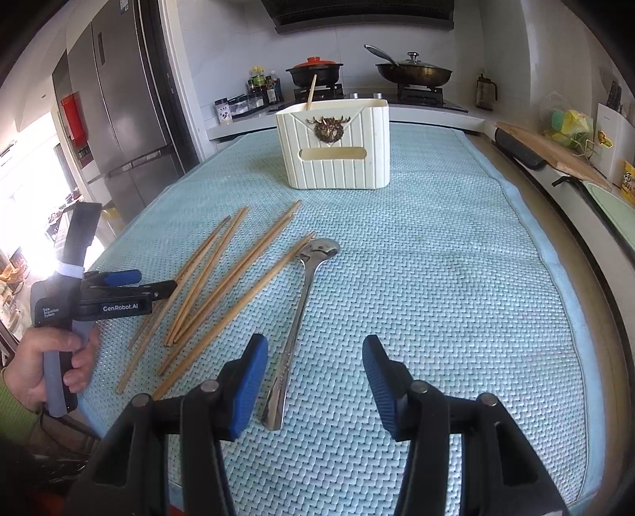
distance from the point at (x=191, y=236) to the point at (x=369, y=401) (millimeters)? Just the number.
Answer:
319
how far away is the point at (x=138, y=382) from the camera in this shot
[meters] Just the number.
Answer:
0.168
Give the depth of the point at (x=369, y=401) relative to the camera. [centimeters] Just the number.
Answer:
14.7
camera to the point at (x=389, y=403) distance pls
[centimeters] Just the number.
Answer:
7.4
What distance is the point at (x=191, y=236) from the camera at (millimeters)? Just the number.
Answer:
329
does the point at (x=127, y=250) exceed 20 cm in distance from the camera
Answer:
yes
